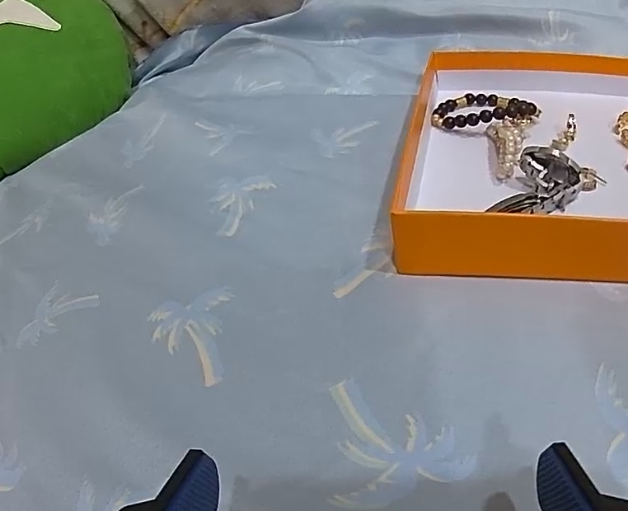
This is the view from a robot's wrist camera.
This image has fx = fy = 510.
Which is closer to the camera if you compare pixel x=260, y=73 and pixel x=258, y=232? -> pixel x=258, y=232
What is the distance between the camera and pixel x=310, y=200? Give it in cm. Roughly is fine. -> 26
Does pixel x=156, y=424 lie farther from the camera than pixel x=252, y=243? -> no
Along the viewing direction, how far away is pixel x=586, y=148? Give it in cm. Roughly is fine. -> 26
What's the z-distance of pixel x=428, y=339 from the camera? Give it in cm. Roughly is fine. -> 18
Distance, pixel x=428, y=339 to pixel x=156, y=424? Give it in cm. Roughly is fine. -> 10
Compute the norm of the vector from pixel x=260, y=73 to pixel x=586, y=148. Give it in cm. Roughly is fine. -> 28
Kindly provide the distance between pixel x=252, y=243 and pixel x=258, y=232. Give it in cm. Roughly is fine. -> 1
